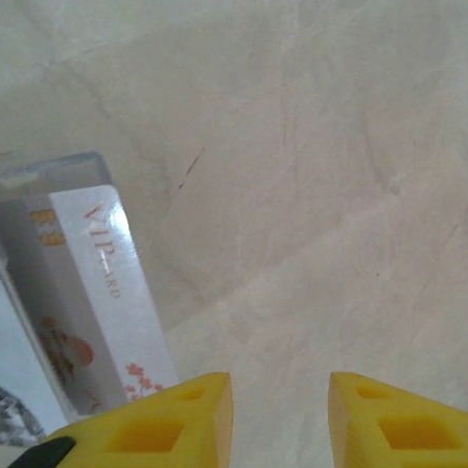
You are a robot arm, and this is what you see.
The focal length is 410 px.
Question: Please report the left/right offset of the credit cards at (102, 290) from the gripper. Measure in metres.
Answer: Best guess: 0.056 m to the left.

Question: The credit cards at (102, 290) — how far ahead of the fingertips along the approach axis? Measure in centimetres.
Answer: Looks like 4.2 cm.

